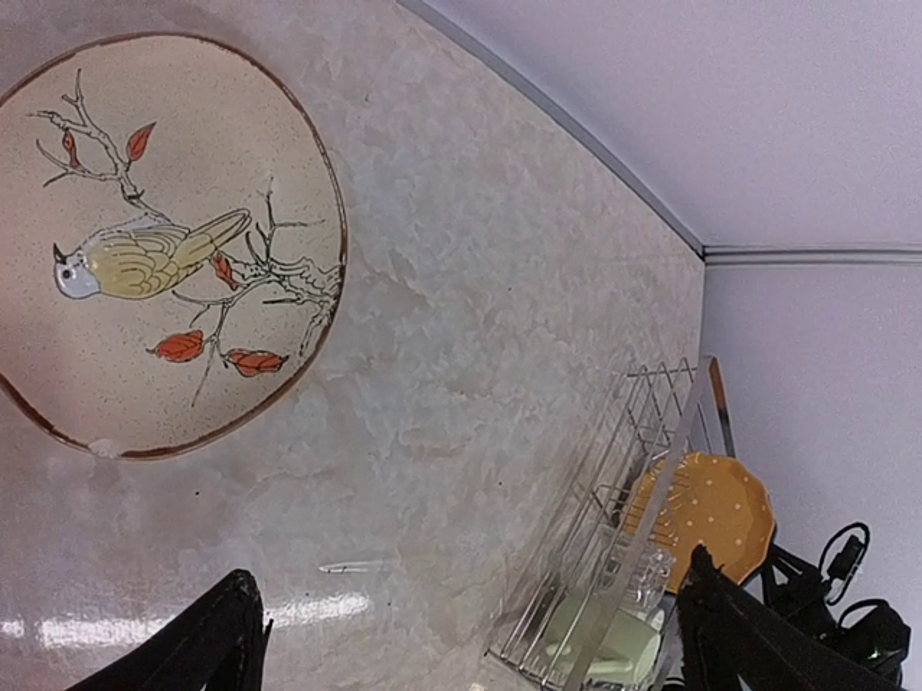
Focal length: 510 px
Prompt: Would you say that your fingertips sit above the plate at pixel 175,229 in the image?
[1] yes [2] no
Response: 2

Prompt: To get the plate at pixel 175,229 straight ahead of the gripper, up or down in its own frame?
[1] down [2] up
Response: 2

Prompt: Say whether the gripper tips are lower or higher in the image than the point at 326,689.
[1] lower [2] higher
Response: 2

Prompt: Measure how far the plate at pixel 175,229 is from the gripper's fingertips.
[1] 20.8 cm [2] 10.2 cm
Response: 1

